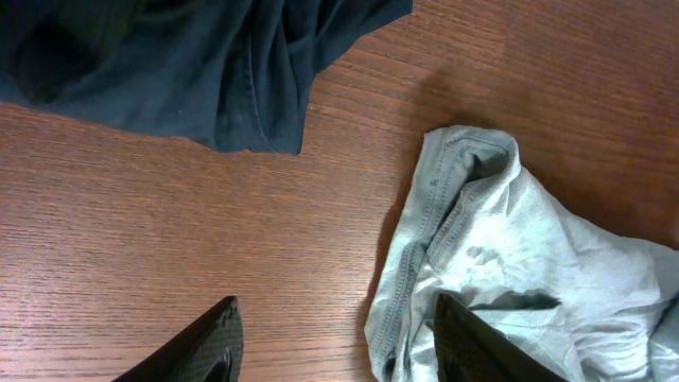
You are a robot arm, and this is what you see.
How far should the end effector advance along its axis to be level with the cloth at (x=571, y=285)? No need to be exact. About 10 cm
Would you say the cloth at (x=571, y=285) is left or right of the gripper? Right
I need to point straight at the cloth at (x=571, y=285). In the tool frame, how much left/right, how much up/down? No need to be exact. Right 15 cm and down 8 cm
